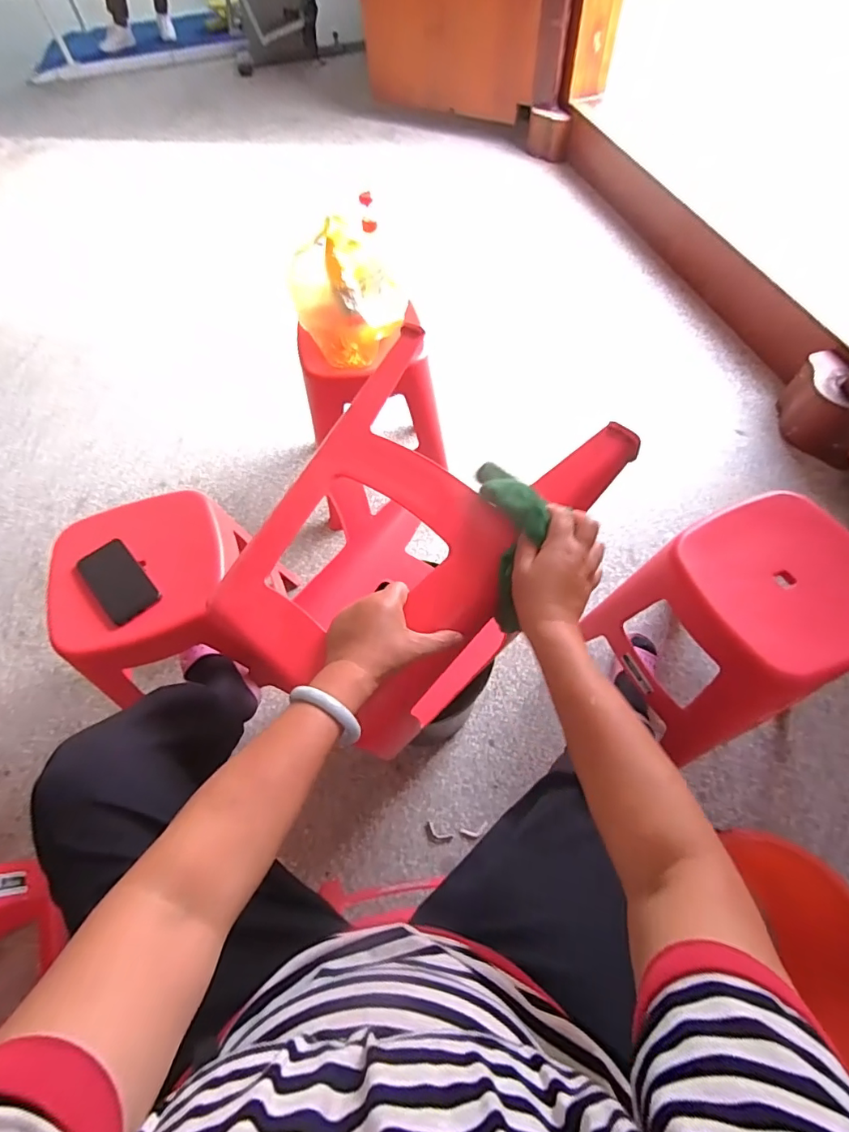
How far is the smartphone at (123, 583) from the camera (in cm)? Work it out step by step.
Edges: (95, 549), (140, 615)
Real span across the line of sight ≈ 13.6 cm
Span in pixels = √((140 − 95)² + (615 − 549)²) = 80 px
Focal length ≈ 490 px
Distance from the camera = focal length × real span ÷ span in pixels = 490 × 13.6 ÷ 80 = 83.3 cm
